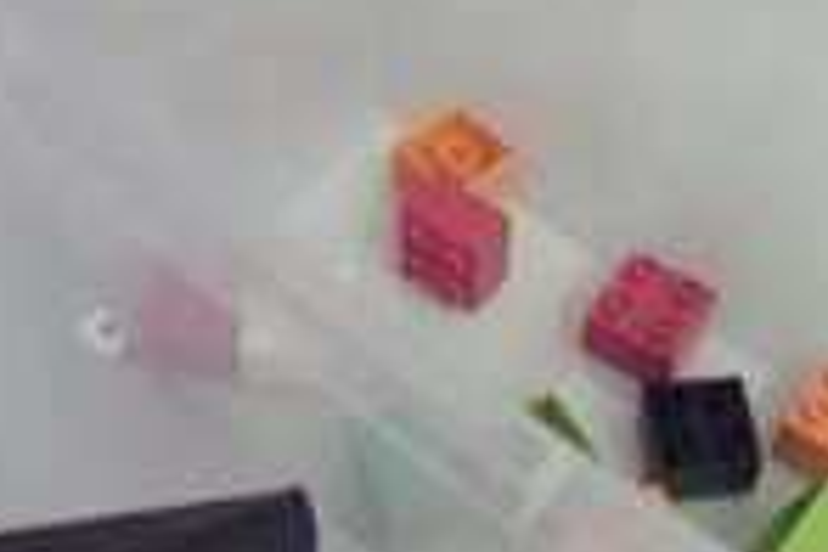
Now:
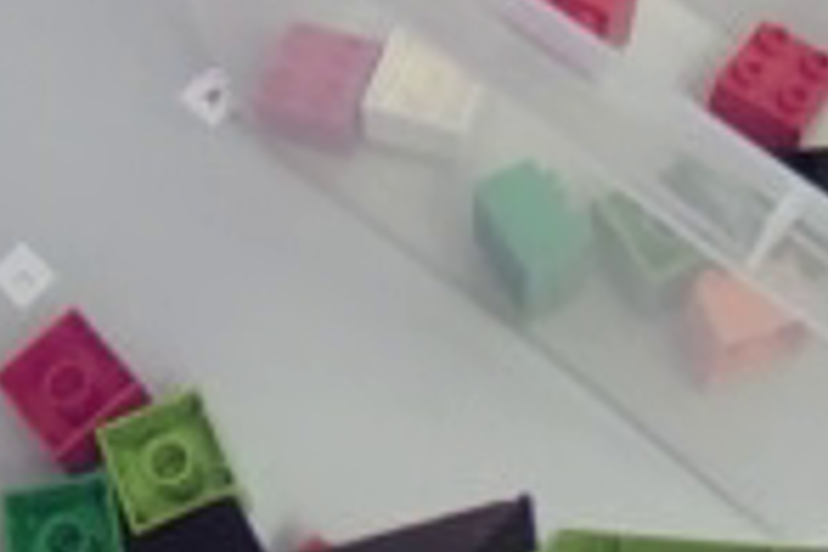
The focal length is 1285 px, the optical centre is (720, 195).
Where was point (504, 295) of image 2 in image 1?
[376, 531]
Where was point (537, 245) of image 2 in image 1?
[398, 486]
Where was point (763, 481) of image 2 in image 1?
out of view
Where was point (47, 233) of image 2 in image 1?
out of view
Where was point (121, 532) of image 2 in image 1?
out of view
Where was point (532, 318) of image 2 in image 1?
out of view
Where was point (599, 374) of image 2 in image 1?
out of view
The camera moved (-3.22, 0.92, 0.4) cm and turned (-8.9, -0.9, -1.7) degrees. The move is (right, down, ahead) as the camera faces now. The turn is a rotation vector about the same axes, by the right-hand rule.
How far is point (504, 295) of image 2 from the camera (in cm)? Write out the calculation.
Same point in image 1: (376, 531)
Lens distortion: too large to triangulate
Estimated depth: about 33.9 cm
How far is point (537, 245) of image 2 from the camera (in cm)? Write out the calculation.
Same point in image 1: (398, 486)
Lens distortion: too large to triangulate
Estimated depth: about 29.0 cm
